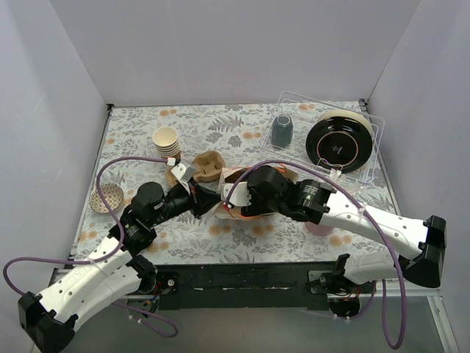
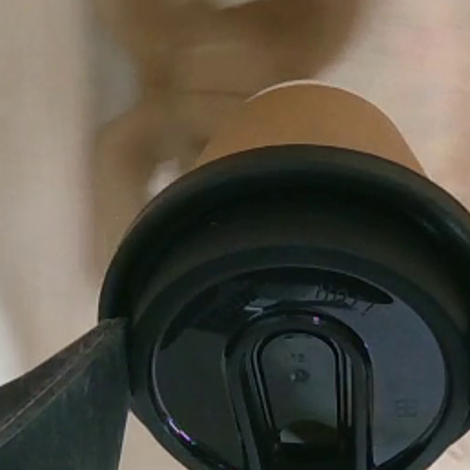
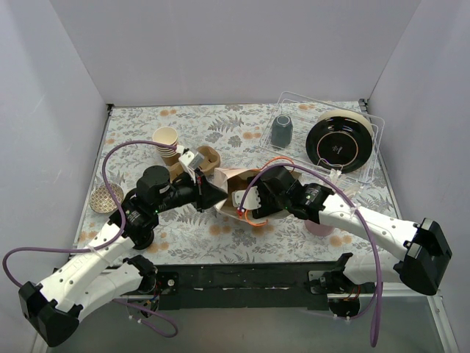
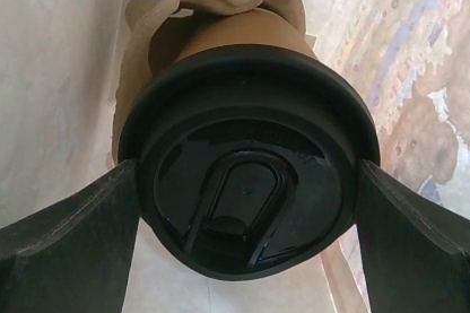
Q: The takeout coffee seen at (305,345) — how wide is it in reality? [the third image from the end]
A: 7.8 cm.
